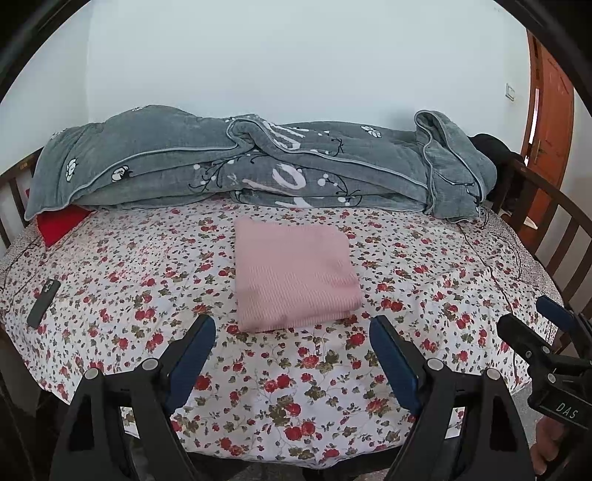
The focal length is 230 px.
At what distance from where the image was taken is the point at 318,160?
599 millimetres

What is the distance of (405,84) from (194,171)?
905 mm

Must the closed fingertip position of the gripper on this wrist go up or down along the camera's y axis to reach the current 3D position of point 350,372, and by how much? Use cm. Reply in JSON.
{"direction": "down", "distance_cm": 12.2}

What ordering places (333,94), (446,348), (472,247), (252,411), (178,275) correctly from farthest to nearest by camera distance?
(333,94)
(472,247)
(178,275)
(446,348)
(252,411)

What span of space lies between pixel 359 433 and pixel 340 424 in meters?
0.033

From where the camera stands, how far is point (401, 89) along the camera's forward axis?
687 millimetres

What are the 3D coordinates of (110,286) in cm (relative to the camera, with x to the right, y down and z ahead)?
(-37.4, 6.0, 35.7)

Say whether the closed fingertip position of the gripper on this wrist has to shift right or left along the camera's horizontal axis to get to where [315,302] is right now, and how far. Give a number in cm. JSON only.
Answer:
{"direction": "right", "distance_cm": 3.2}

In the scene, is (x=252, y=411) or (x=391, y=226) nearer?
(x=252, y=411)

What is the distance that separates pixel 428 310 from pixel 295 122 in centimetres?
80.4

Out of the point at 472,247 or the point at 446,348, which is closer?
the point at 446,348

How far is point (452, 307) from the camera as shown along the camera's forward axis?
34.2 centimetres

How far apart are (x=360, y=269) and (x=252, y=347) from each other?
258 mm

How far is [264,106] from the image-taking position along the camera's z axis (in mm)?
740

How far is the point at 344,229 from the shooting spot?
565 millimetres

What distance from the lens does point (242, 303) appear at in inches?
12.69

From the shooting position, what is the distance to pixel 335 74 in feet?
2.183

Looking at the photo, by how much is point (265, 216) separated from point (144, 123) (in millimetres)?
505

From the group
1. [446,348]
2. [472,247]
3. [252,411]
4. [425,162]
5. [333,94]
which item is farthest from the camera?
[333,94]

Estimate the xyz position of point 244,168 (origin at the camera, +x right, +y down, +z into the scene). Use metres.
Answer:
(-0.129, -0.238, 0.573)

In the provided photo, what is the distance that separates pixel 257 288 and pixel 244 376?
12.9 centimetres

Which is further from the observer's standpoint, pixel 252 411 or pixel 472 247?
pixel 472 247

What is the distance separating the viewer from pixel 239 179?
22.95 inches

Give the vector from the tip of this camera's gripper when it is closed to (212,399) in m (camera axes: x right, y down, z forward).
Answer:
(-0.105, 0.152, 0.113)

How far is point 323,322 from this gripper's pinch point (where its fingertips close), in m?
0.221

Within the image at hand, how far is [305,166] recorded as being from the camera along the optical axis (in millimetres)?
605

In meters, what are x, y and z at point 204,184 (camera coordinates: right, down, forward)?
(-0.248, -0.204, 0.589)
